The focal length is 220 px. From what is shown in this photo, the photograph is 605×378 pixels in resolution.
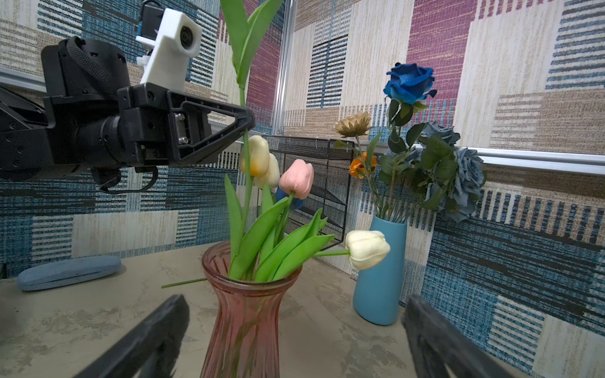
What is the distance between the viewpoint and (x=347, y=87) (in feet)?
2.43

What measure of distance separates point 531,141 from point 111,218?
1.04 meters

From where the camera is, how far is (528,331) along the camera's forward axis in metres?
0.47

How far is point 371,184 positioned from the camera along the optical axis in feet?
1.82

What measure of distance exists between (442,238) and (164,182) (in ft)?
2.68

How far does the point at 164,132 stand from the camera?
0.682ft

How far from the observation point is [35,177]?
21.1 centimetres

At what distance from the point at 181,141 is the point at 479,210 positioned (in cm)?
61.4

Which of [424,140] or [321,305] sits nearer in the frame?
[424,140]

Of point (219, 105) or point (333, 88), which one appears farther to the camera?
point (333, 88)

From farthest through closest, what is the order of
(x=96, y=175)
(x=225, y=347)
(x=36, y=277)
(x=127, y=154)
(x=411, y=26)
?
(x=411, y=26) > (x=36, y=277) > (x=96, y=175) > (x=225, y=347) > (x=127, y=154)

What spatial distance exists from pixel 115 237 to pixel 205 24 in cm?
67.9

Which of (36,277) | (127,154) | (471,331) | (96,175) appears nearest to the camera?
(127,154)

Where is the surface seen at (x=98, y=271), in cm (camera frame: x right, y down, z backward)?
(-46.4, 17.5, -49.8)

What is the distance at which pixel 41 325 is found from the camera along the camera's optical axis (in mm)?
367

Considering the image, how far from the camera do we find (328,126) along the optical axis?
0.80 meters

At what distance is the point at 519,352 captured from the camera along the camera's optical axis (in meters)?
0.48

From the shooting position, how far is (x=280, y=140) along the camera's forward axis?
0.83 meters

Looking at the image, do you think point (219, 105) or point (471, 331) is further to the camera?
point (471, 331)

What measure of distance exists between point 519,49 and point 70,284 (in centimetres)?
104.6

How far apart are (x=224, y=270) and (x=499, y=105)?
61.9cm

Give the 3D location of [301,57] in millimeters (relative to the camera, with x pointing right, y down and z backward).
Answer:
(-5, -492, -880)

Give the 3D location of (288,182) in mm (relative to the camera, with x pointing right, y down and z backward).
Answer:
(-16, -7, -245)
